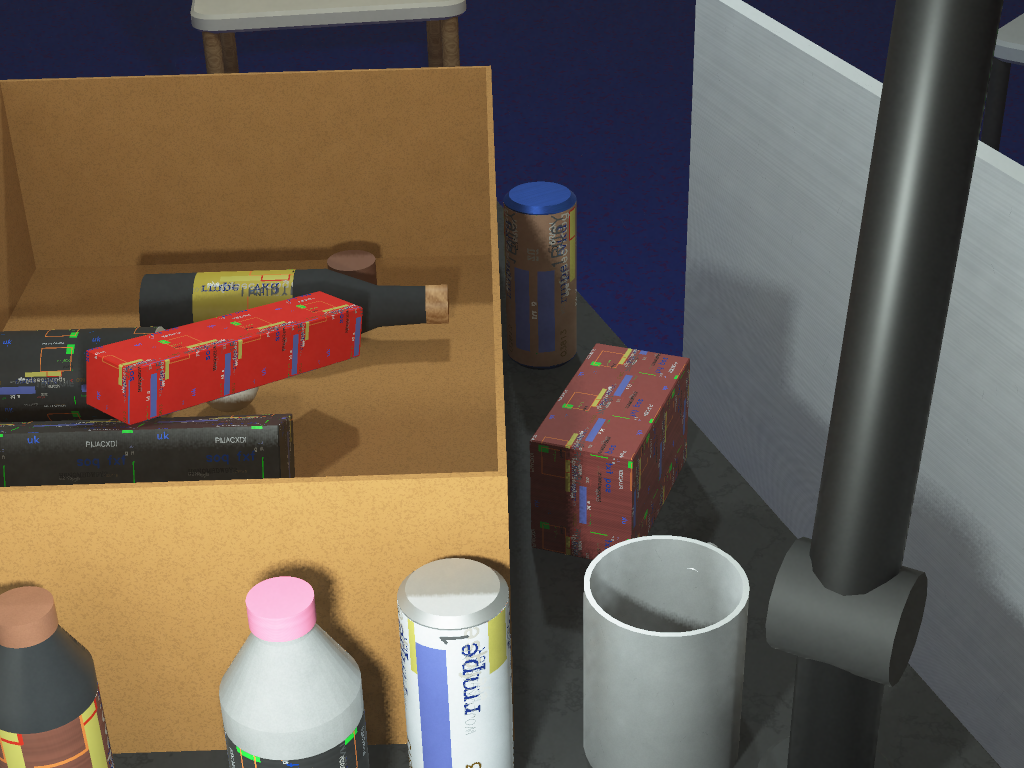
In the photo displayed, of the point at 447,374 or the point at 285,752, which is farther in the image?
the point at 447,374

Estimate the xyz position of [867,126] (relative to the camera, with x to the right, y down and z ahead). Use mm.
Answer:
(304, -220, 1349)

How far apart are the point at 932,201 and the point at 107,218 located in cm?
87.1

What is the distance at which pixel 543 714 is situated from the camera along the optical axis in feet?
2.837

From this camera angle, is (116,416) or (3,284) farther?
(3,284)

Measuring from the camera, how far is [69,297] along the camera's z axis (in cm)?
130.8

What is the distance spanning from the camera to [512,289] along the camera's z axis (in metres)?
1.166

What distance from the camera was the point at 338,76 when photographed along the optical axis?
1.277 metres

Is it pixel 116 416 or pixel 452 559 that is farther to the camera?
pixel 116 416

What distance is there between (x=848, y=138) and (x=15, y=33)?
9.956 feet

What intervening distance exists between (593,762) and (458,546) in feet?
0.469

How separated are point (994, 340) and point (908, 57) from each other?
2.158 ft

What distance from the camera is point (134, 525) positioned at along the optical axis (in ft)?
2.531

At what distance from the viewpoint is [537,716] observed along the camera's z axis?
86.4 centimetres

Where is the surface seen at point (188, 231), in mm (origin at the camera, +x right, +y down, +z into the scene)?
(-275, -130, 1343)

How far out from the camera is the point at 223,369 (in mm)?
1024

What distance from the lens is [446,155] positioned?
1314mm

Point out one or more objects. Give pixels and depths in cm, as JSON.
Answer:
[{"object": "can", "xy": [541, 274], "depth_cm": 114.8}, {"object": "bottle", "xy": [291, 688], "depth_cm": 69.3}]
